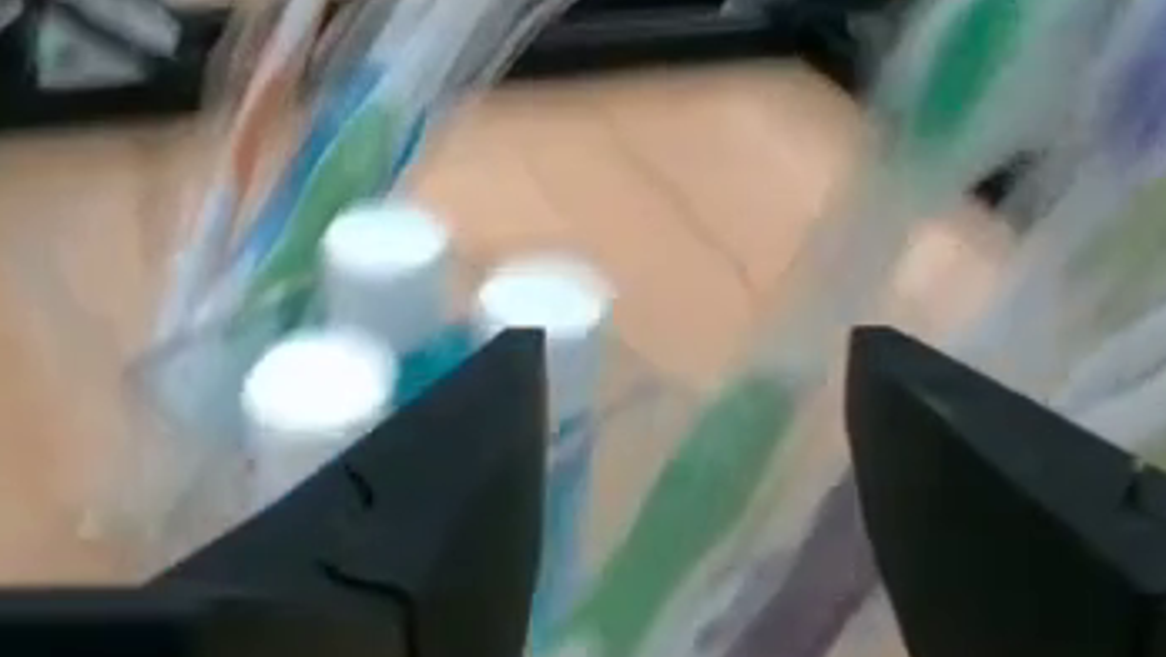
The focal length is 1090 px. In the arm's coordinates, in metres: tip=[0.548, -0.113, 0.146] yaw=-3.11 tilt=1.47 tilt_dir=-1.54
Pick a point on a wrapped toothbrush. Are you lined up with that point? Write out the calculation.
Wrapped toothbrush: pixel (695, 487)
Going straight down, the gripper lands: below the image
Error right in the image ≈ 0.005 m
Error up in the image ≈ 0.020 m
Image right, in the arm's axes = (cos(yaw), sin(yaw)) = (cos(-3.11), sin(-3.11)) = (-1.000, -0.032)
Image up, in the arm's axes = (-sin(yaw), cos(yaw)) = (0.032, -1.000)
Move = error right * image right + error up * image up = 0.005 * (-1.000, -0.032) + 0.020 * (0.032, -1.000) = (-0.004, -0.020) m
Target = tip + move = (0.548, -0.113) + (-0.004, -0.020) = (0.544, -0.133) m
Distance to move = sqrt((-0.004)^2 + (-0.020)^2) = 0.02040 m
Lined up (within 0.02 m)? 0.02040 >= 0.02, so no
